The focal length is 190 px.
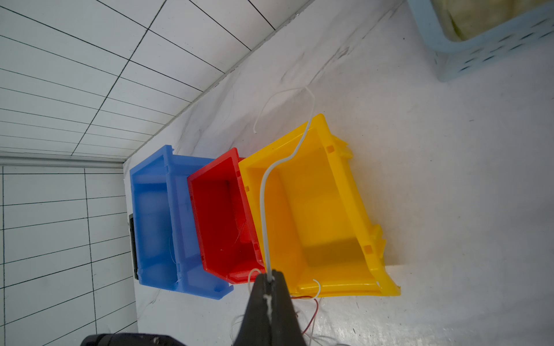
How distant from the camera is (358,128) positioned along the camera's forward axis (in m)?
0.24

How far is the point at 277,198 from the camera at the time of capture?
0.28 meters

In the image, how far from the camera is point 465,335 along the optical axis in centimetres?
18.4

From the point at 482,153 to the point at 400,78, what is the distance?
102 millimetres

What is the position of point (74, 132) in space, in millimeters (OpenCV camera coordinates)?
(-515, -102, 513)

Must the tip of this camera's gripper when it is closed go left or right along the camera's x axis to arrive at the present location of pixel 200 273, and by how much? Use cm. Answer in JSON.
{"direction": "left", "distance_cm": 10.4}

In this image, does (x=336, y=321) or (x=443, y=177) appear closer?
(x=443, y=177)

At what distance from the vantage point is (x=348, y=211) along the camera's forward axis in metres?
0.17

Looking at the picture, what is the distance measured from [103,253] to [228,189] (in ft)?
1.99

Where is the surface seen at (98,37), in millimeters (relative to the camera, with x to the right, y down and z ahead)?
(-256, -192, 291)

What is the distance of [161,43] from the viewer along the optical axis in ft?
1.05

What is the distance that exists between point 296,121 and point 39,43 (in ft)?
1.28

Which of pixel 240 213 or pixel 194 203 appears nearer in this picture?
pixel 194 203

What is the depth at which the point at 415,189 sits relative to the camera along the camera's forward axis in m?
0.21

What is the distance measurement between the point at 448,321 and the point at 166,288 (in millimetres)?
431

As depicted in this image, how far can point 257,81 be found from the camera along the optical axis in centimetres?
33.6

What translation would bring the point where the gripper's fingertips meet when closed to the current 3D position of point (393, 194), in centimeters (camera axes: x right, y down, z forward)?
(14.0, -2.9, 12.3)

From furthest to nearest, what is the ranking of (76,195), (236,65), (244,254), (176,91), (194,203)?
(76,195)
(176,91)
(236,65)
(244,254)
(194,203)

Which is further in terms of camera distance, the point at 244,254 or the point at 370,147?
the point at 244,254

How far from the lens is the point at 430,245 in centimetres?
20.0

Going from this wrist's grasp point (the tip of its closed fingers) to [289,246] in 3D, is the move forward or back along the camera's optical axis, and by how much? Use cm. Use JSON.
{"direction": "forward", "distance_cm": 16.5}

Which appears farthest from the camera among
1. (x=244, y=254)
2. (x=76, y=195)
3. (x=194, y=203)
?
(x=76, y=195)

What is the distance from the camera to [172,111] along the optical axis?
511mm

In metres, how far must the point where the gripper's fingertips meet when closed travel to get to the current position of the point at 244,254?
0.27

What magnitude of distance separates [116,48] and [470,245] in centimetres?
52.3

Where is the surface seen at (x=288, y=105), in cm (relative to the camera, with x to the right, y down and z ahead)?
(2.9, -9.8, 29.9)

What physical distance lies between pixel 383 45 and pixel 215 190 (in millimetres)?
310
